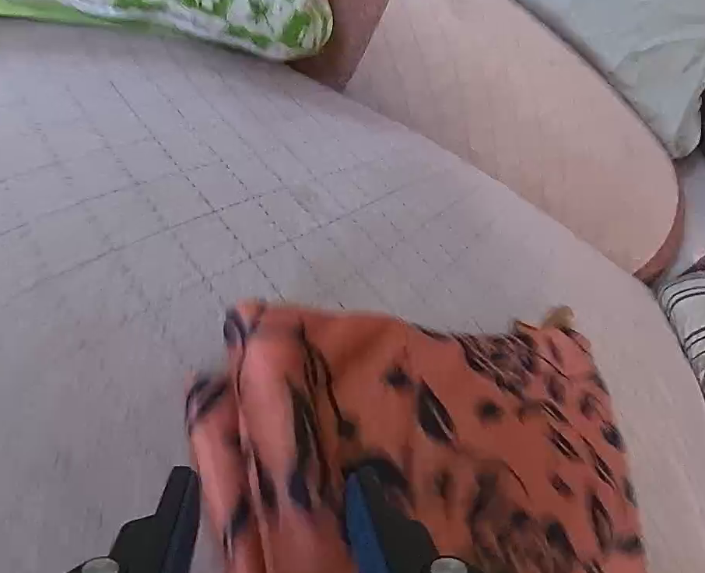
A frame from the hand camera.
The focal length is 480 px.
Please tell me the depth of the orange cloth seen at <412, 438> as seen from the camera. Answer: 17.7 centimeters
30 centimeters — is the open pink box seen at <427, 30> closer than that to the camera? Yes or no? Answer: not in this picture
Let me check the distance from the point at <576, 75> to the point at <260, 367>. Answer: 64.9 centimeters
